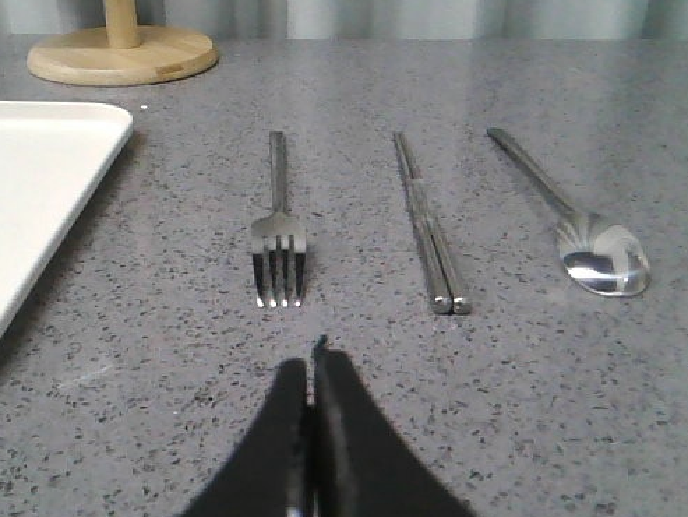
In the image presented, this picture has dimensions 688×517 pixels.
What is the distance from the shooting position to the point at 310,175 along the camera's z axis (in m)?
0.376

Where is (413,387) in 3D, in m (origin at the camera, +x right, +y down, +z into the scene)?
(0.023, 0.043, 0.234)

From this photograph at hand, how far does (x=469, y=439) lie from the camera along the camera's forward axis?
21.6 centimetres

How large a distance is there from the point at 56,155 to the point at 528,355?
279 mm

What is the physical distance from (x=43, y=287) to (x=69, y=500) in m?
0.111

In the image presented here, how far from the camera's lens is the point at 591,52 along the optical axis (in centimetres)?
61.6

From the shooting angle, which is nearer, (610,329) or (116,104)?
(610,329)

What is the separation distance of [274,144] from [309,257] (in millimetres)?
126

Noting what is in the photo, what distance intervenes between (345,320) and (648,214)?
178 millimetres

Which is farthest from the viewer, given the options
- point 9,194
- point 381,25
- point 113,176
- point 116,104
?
point 381,25

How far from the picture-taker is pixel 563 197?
34.9 centimetres

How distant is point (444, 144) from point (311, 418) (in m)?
0.346

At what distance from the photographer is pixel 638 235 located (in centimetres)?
33.1

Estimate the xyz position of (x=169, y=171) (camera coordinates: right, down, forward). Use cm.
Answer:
(-9.6, -4.8, 37.3)

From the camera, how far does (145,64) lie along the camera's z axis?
1.647 ft

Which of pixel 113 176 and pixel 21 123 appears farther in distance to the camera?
pixel 21 123

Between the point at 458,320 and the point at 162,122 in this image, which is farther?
the point at 162,122

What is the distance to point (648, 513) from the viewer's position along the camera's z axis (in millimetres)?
196

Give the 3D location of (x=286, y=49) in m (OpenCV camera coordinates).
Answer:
(-0.051, -0.185, 0.599)

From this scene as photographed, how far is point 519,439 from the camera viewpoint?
8.54 inches

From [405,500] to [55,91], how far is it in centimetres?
48.5

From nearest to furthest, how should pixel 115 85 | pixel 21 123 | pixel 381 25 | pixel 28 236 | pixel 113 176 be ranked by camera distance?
pixel 28 236 < pixel 113 176 < pixel 21 123 < pixel 115 85 < pixel 381 25

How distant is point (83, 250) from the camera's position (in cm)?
29.8
